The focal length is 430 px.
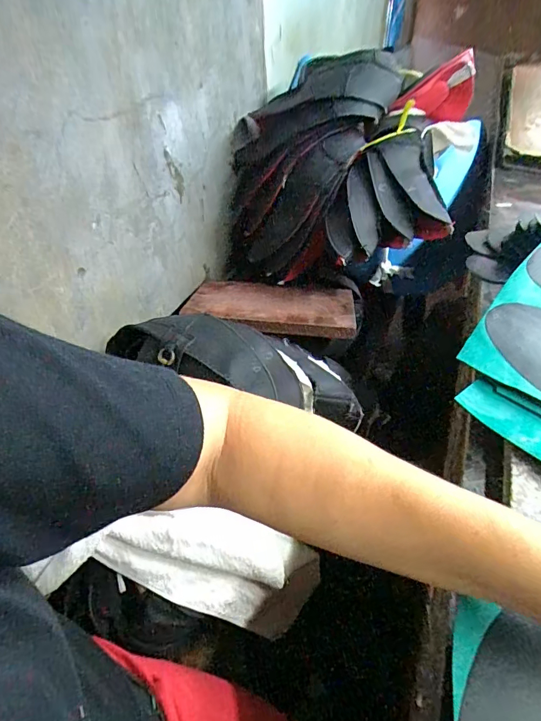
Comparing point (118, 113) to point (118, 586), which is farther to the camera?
point (118, 113)

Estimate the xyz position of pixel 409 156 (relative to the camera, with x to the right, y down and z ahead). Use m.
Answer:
(0.222, -0.325, 0.686)

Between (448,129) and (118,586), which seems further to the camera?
(448,129)

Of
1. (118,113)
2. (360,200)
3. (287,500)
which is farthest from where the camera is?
(360,200)

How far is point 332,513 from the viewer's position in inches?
9.91

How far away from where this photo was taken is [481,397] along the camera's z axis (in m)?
0.370

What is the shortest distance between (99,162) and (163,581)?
503 mm

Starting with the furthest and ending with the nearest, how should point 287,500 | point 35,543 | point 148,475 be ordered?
point 287,500 > point 148,475 > point 35,543

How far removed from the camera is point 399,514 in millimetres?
238

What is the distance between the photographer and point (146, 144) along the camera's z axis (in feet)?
2.001

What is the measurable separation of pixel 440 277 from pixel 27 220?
0.742m

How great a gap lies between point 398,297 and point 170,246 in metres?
0.480

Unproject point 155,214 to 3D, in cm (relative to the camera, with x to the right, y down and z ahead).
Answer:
(-17.6, -22.4, 66.0)

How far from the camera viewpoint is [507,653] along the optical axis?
238mm

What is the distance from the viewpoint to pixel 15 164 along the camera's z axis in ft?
1.515

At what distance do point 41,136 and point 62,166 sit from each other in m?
0.043

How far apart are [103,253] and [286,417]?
1.401ft

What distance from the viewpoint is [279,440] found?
261 mm

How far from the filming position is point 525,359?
0.374 meters

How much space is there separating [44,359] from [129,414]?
0.153ft

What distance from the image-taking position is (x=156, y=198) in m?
0.649

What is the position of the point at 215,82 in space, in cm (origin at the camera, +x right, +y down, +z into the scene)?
(-8.9, -45.2, 69.9)

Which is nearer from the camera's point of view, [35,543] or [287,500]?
[35,543]
